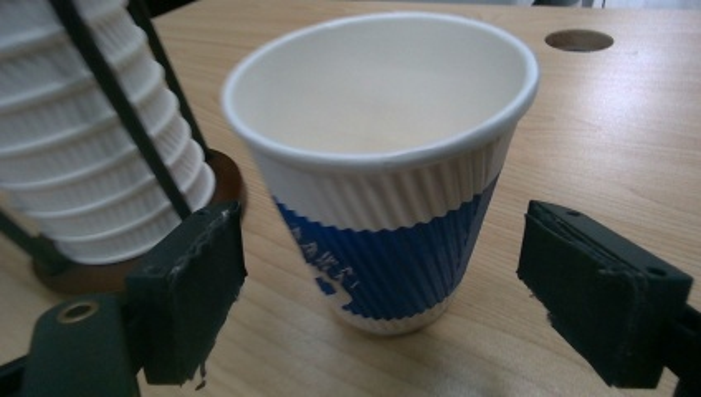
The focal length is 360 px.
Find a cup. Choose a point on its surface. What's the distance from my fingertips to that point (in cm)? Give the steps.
Where the fingertips would meet: pixel (378, 219), depth ≈ 11.2 cm
Cup: pixel (376, 105), depth ≈ 13.0 cm
Ahead = object depth − fingertip depth = 13.0 − 11.2 = 1.8 cm
Right of the fingertips ≈ 0.1 cm
Down from the fingertips ≈ -4.0 cm
Distance = √(ahead² + right² + down²) = √(1.8² + 0.1² + (-4.0)²) = 4.4 cm
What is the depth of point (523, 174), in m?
0.189
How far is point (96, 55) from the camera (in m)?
0.109
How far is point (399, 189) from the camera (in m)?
0.071
